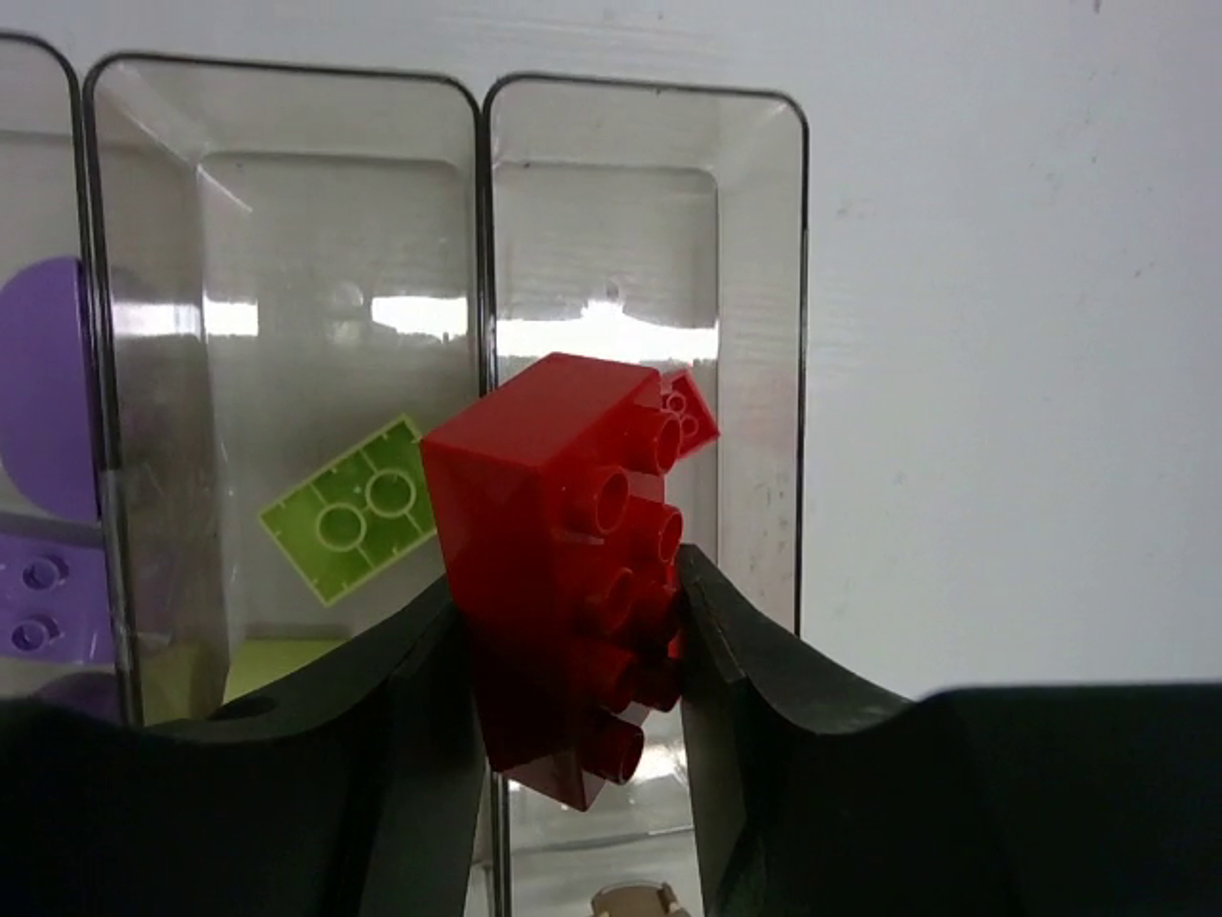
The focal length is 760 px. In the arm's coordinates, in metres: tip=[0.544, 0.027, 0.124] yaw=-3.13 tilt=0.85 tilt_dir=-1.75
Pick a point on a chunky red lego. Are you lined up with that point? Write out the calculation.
Chunky red lego: at (564, 516)
Spot straight below the gripper: (588, 561)
Gap right in the image ≈ -0.012 m
Gap up in the image ≈ 0.015 m
Image right, in the arm's axes = (cos(yaw), sin(yaw)) = (cos(-3.13), sin(-3.13)) = (-1.000, -0.012)
Image up, in the arm's axes = (-sin(yaw), cos(yaw)) = (0.012, -1.000)
Move = gap right × image right + gap up × image up = -0.012 × (-1.000, -0.012) + 0.015 × (0.012, -1.000) = (0.012, -0.015) m
New position = tip + move = (0.544, 0.027) + (0.012, -0.015) = (0.556, 0.012) m
Length of the move = √(0.012² + (-0.015)²) = 0.019 m
Lined up (within 0.02 m)? 0.019 < 0.02, so yes
